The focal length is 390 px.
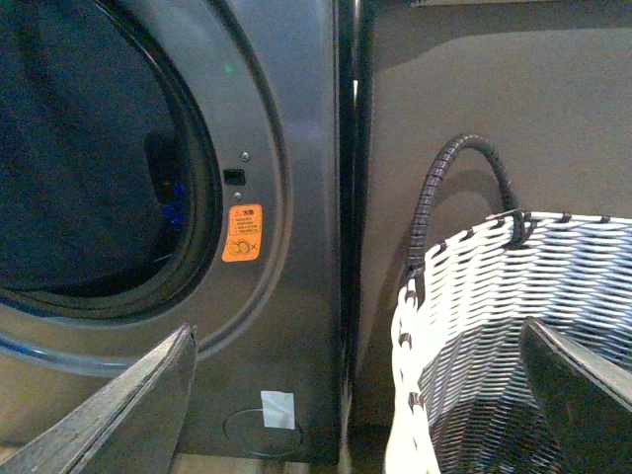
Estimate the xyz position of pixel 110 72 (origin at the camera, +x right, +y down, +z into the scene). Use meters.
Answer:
(-0.167, -0.137, 0.315)

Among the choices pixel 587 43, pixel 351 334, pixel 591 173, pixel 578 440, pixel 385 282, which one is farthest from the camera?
pixel 351 334

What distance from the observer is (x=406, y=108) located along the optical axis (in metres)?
0.317

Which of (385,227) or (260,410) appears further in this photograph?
(260,410)

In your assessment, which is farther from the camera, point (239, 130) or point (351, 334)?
point (351, 334)

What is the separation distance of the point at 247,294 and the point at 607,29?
0.368 metres

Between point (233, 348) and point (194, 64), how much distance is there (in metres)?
0.298

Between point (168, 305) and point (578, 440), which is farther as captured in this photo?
point (168, 305)

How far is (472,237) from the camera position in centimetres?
31.6

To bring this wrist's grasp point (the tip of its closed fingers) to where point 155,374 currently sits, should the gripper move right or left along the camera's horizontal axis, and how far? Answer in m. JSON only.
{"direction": "left", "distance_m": 0.040}

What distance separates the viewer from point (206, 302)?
423 mm

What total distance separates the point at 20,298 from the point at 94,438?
0.527m

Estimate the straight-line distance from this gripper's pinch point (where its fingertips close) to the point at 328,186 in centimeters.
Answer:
25.0

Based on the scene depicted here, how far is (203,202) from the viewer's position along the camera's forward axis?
1.198 ft

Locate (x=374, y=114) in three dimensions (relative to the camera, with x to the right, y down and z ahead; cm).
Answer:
(4.8, -10.5, 32.4)

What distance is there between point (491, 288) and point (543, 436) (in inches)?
12.06

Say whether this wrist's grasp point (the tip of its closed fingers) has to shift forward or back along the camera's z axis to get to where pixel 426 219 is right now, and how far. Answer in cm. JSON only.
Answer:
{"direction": "forward", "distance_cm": 15.7}

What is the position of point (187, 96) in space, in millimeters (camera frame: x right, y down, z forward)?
(-104, -117, 315)

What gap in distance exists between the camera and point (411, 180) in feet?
1.143

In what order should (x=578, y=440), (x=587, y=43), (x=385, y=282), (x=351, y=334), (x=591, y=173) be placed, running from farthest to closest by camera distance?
(x=351, y=334) → (x=385, y=282) → (x=591, y=173) → (x=587, y=43) → (x=578, y=440)

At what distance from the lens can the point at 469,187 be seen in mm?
347

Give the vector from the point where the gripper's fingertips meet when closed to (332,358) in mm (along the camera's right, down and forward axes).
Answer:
(10, 111, 348)

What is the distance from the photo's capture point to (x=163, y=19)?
28.4 centimetres

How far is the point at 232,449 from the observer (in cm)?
57.2

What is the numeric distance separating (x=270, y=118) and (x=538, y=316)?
0.328 metres

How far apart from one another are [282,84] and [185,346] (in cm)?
25.0

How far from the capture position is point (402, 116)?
12.62 inches
